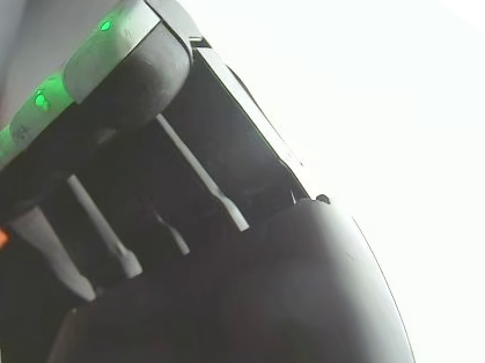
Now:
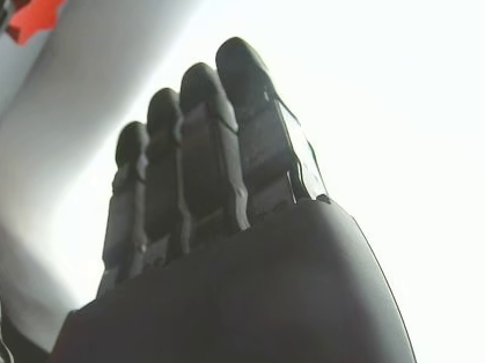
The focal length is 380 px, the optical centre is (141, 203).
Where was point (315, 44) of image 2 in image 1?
out of view
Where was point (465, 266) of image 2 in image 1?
out of view
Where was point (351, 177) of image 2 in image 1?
[448, 78]
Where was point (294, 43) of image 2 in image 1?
out of view
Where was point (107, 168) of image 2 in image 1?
hidden
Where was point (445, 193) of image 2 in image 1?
out of view
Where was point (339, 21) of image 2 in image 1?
out of view
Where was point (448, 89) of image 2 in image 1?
out of view
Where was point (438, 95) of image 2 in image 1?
out of view
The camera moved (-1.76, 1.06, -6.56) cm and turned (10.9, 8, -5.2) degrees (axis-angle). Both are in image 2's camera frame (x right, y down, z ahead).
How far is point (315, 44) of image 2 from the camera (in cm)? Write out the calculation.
In image 1: out of view, so can't triangulate
Depth ~ 40.8 cm
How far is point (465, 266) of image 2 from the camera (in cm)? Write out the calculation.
In image 1: out of view, so can't triangulate
Depth ~ 47.9 cm
